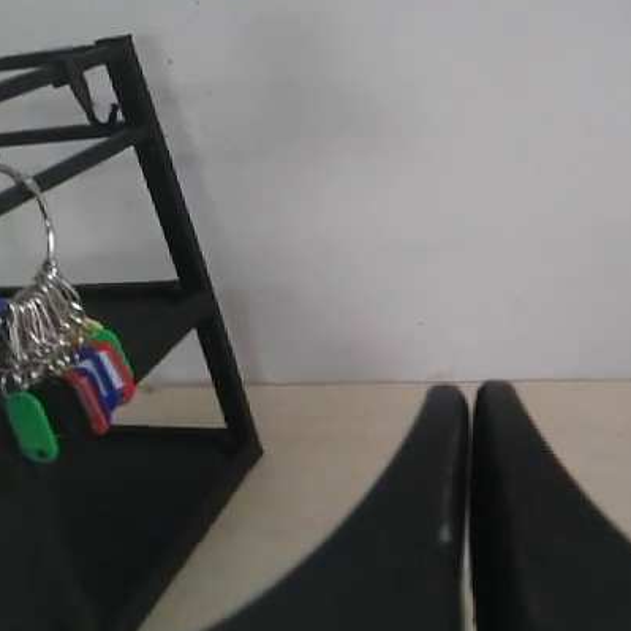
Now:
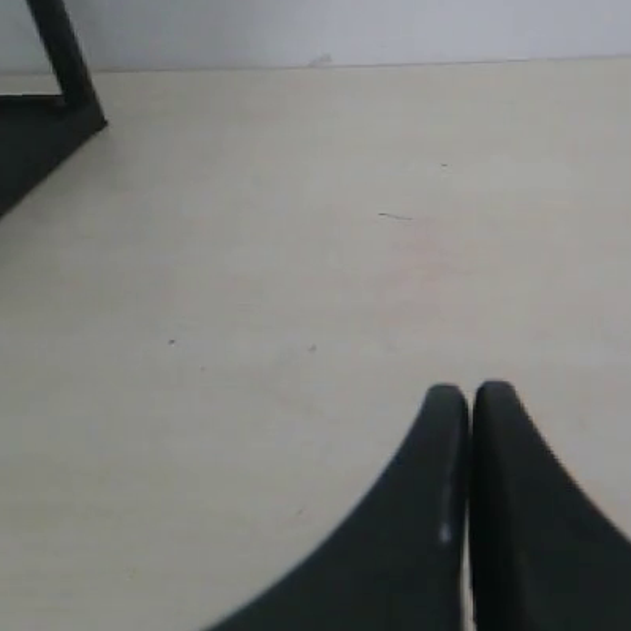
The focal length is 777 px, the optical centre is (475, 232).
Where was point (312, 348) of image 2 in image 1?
out of view
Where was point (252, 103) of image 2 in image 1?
[385, 427]
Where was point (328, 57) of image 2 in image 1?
[449, 373]
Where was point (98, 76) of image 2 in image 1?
[251, 389]
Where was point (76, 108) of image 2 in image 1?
[241, 447]
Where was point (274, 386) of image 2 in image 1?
out of view
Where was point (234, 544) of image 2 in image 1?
out of view
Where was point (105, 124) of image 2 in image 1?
[262, 452]
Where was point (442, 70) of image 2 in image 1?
[551, 386]
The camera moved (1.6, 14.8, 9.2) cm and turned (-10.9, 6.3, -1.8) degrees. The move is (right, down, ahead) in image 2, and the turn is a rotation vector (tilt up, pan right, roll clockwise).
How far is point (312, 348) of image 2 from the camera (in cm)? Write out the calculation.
In image 1: out of view, so can't triangulate
Depth by eye ≈ 39.6 cm
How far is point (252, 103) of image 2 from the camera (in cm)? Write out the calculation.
In image 1: (385, 427)
Lens distortion: small
Corrected for the turn = (385, 427) rotated by (10.9, -6.3, 1.8) degrees = (297, 273)
Disparity in y = 273 − 103 = 170 px
Pixels from centre = 273 − 232 = 41 px
Depth = (focal length × move down − pixels from centre × move ahead) / disparity = (777 × 14.8 − 41 × 9.2) / 170 = (11499.6 − 377.2) / 170 = 11122.4 / 170 = 65.4 cm
